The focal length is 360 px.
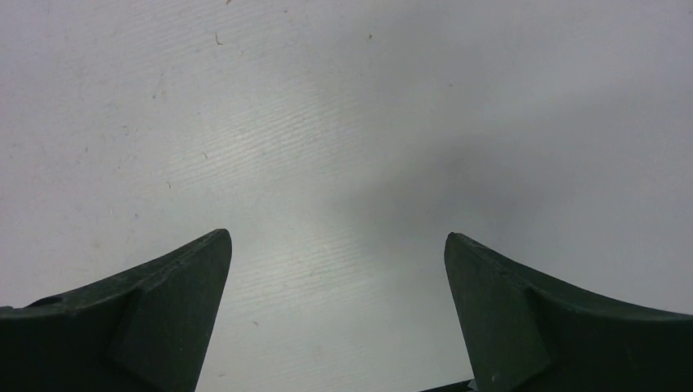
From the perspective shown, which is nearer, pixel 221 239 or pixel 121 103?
pixel 221 239

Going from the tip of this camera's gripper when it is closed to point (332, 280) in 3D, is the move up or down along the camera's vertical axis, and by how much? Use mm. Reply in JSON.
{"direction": "down", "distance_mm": 48}

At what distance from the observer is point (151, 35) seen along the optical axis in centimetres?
25.9

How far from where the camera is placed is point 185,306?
107 mm

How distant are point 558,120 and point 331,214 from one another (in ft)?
0.590

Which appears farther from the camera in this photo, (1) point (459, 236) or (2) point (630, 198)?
(2) point (630, 198)

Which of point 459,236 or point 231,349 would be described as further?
point 231,349

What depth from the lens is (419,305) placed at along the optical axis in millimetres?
278

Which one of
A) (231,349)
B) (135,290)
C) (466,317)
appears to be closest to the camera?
(135,290)

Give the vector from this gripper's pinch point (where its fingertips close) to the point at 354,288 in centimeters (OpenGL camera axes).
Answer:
(1.1, -5.5, -12.9)

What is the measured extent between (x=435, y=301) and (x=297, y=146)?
6.31 inches

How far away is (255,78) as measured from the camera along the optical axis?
0.854ft

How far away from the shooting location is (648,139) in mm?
254

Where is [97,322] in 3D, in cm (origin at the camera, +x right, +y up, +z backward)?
(-4.8, -2.5, -6.8)

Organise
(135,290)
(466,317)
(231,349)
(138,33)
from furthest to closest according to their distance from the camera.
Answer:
(231,349) > (138,33) > (466,317) > (135,290)

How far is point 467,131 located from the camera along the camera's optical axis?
25.9 centimetres

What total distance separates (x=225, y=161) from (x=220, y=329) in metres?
0.137

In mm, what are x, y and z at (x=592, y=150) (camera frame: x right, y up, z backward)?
(182, 33, -257)

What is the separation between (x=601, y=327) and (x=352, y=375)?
10.36 inches

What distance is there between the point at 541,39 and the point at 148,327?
0.287 m

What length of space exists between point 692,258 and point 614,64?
0.159m

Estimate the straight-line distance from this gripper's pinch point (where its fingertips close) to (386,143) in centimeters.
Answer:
13.1

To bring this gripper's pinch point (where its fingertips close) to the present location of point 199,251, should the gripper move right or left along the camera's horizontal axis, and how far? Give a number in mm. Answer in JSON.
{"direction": "left", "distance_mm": 44}

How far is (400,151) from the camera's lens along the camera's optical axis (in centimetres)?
26.3

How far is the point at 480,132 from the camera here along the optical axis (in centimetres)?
25.9

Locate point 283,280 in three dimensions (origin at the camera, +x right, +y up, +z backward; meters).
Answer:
(-0.047, -0.067, -0.280)

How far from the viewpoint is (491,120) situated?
0.257 meters
